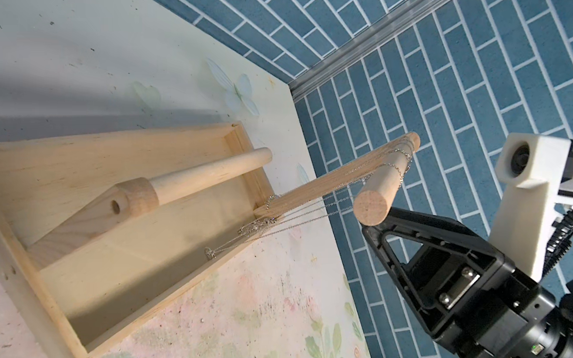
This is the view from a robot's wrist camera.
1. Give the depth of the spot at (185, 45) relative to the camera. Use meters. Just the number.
0.470
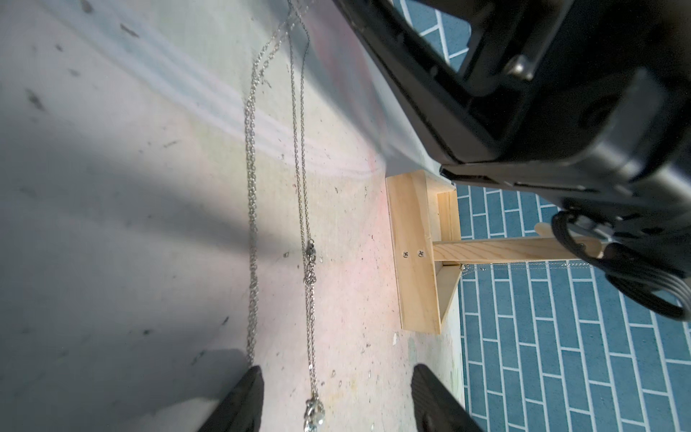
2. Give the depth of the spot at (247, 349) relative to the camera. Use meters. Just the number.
0.097
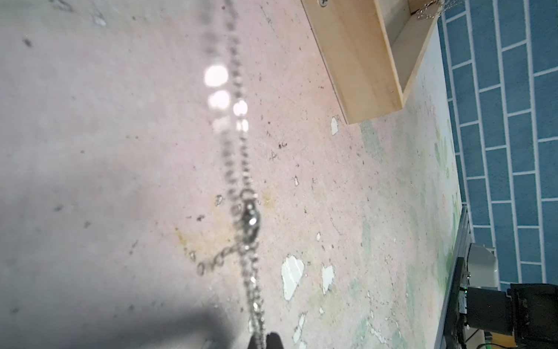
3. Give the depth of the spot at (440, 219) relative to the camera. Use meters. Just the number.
0.426
